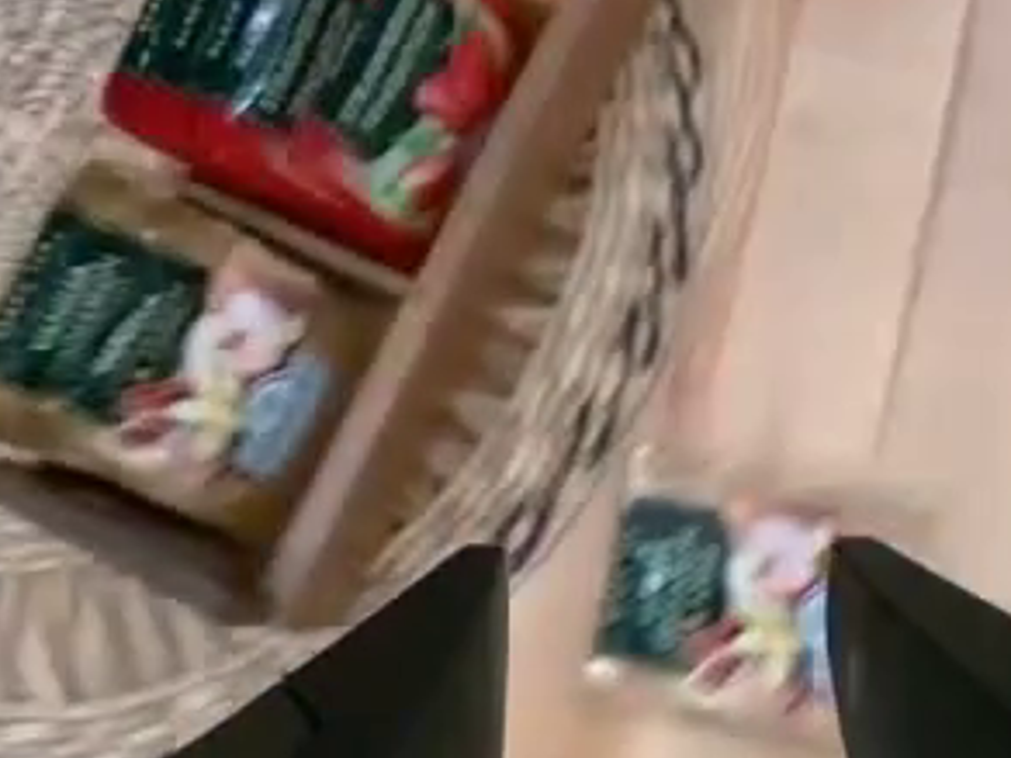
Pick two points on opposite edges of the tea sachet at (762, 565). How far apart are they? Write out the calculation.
True span ≈ 6.2 cm
Edges: (730, 719), (781, 475)
Span in pixels = √((781 − 730)² + (719 − 475)²) = 249 px
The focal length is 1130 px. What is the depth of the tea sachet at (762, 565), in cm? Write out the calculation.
Distance = focal length × true span ÷ span in pixels = 1130 × 6.2 ÷ 249 = 28.1 cm
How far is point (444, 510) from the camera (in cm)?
29.5
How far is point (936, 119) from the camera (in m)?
0.299
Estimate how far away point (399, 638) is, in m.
0.083
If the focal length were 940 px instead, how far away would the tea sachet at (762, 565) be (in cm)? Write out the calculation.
Distance = focal length × true span ÷ span in pixels = 940 × 6.2 ÷ 249 = 23.4 cm
